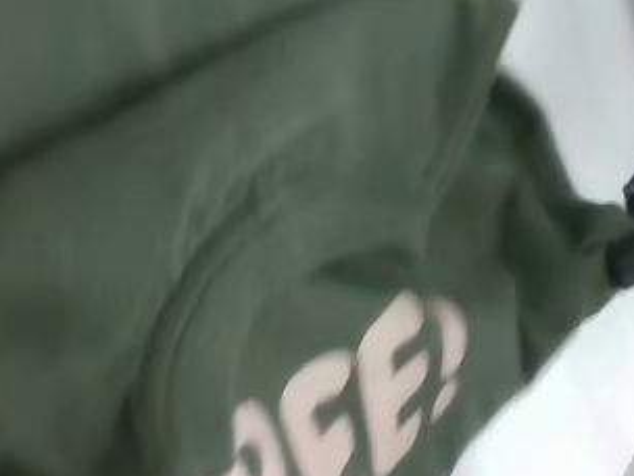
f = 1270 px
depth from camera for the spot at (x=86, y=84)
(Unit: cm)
32.0
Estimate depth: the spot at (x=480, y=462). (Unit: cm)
50.3
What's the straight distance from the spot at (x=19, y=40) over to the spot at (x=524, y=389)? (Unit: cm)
32.8
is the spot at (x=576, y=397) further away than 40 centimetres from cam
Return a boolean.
True
